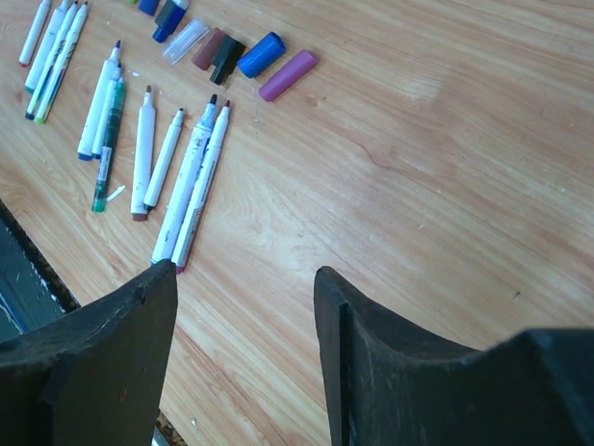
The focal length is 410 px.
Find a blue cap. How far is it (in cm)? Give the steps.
Pixel: (262, 54)
Opposite edges: (242, 72), (281, 38)
Size in pixels = sqrt((281 - 242)**2 + (72 - 38)**2) = 52 px
True size ~ 3.4 cm
Distance = focal length * true size / size in pixels = 410 * 3.4 / 52 = 26.8 cm
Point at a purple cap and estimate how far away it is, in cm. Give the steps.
Pixel: (287, 75)
Opposite edges: (262, 97), (313, 54)
Size in pixels = sqrt((313 - 262)**2 + (97 - 54)**2) = 67 px
True size ~ 4.2 cm
Distance = focal length * true size / size in pixels = 410 * 4.2 / 67 = 25.7 cm
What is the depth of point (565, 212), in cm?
19.0
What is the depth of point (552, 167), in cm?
19.4
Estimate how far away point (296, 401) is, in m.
0.26
